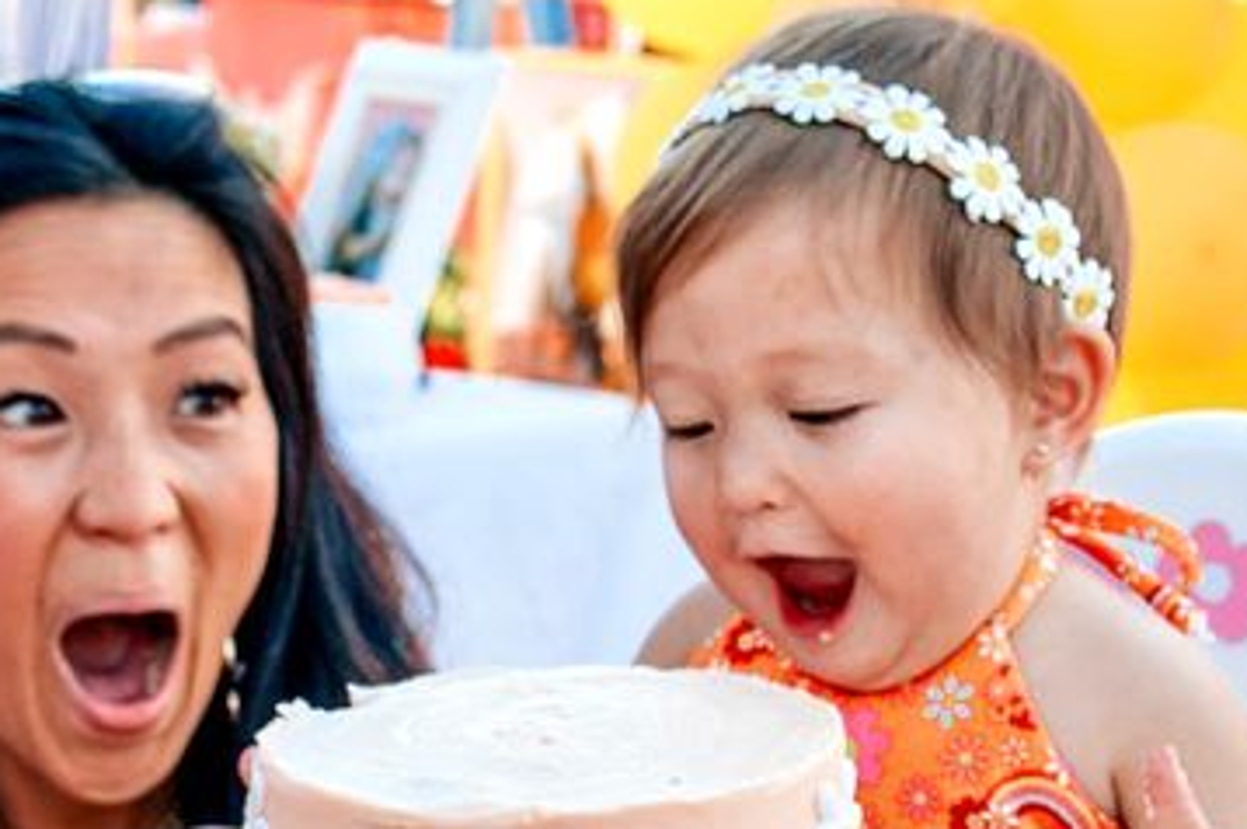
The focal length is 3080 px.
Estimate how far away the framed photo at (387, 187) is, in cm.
264.1
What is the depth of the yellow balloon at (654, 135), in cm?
375.2
